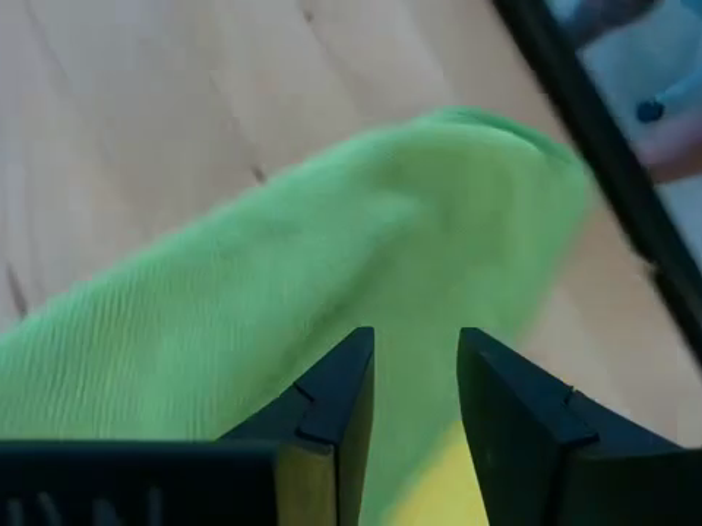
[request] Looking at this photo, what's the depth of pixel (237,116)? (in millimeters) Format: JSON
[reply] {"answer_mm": 191}
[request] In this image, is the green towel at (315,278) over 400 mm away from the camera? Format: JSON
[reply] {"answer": false}
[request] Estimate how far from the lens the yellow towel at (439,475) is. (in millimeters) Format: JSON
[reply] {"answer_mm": 166}
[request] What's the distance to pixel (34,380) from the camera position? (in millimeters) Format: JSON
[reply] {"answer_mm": 146}
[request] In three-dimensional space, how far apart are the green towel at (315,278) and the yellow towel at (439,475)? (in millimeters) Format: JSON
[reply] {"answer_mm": 83}
